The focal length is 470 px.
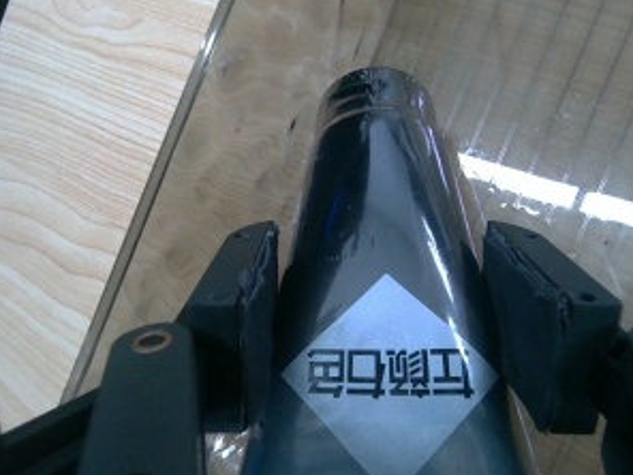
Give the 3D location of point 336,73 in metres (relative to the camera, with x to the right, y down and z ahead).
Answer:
(0.007, -0.057, 0.161)

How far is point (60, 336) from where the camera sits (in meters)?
0.231

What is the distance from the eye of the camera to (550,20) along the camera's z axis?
0.146 meters

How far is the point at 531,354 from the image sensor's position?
7.8 cm

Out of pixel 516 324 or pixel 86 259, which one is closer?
pixel 516 324

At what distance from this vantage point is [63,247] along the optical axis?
235 mm

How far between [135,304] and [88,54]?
0.172m

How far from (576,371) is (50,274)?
240 millimetres

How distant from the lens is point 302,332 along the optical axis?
86 mm

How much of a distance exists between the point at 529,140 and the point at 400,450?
0.112m

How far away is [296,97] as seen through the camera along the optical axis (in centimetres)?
14.8

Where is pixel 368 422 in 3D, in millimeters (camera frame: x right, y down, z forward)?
(9, 30, 76)

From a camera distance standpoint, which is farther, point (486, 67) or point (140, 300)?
point (486, 67)

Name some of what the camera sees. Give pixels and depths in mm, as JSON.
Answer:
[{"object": "bare table", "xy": [26, 167], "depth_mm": 253}, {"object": "dark bottle", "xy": [375, 296], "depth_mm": 86}]

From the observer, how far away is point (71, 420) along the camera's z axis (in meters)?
0.066

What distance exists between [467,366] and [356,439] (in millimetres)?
23

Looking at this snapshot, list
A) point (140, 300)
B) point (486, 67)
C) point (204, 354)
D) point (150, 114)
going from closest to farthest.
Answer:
1. point (204, 354)
2. point (140, 300)
3. point (486, 67)
4. point (150, 114)

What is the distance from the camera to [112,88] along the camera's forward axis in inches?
9.08
